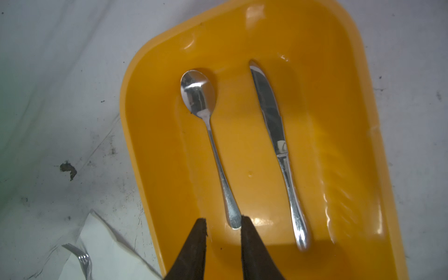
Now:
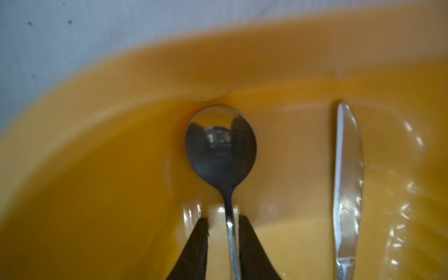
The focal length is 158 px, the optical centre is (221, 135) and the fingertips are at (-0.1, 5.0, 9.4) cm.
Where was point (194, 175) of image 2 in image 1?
[190, 113]
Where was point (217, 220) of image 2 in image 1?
[205, 137]
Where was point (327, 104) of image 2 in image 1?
[248, 64]
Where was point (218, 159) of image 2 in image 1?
[200, 100]
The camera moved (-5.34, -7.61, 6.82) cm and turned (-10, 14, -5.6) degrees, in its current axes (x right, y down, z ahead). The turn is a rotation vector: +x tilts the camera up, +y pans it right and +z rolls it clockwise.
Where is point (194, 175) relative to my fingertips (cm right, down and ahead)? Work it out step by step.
Same point in image 1: (190, 113)
Lens distortion: small
Without the rotation = (190, 113) rotated by (10, -14, 5.6) degrees = (149, 75)
Disparity in y = 75 - 175 = -100 px
Pixels from centre = 75 - 135 = -60 px
Depth = (focal length · move down - pixels from centre · move ahead) / disparity = (158 · (-7.61) - (-60) · 6.82) / (-100) = (-1202.38 - (-409.2)) / (-100) = -793.18 / (-100) = 7.9 cm
Right of the camera = (x - centre x) · depth / focal length = (194 - 221) · 7.9 / 158 = -1.4 cm
Down from the camera = (y - centre y) · depth / focal length = (175 - 135) · 7.9 / 158 = 2.0 cm
From the fingertips = (right, down, depth) - fingertips = (-1.4, 2.0, 7.9) - (-0.1, 5.0, 9.4) = (-1.3, -3.0, -1.5) cm
Would closing now pinch that exact spot? no
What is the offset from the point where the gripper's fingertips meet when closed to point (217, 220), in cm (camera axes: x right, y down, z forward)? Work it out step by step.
Same point in image 1: (205, 137)
Lens distortion: small
Without the rotation = (205, 137) rotated by (10, -14, 5.6) degrees = (165, 105)
Disparity in y = 105 - 220 = -115 px
Pixels from centre = 105 - 135 = -30 px
Depth = (focal length · move down - pixels from centre · move ahead) / disparity = (158 · (-7.61) - (-30) · 6.82) / (-115) = (-1202.38 - (-204.6)) / (-115) = -997.78 / (-115) = 8.7 cm
Right of the camera ≈ -0.2 cm
Down from the camera ≈ 4.3 cm
From the fingertips = (right, down, depth) - fingertips = (-0.2, 4.3, 8.7) - (-0.1, 5.0, 9.4) = (-0.1, -0.7, -0.7) cm
Would closing now pinch that exact spot? yes
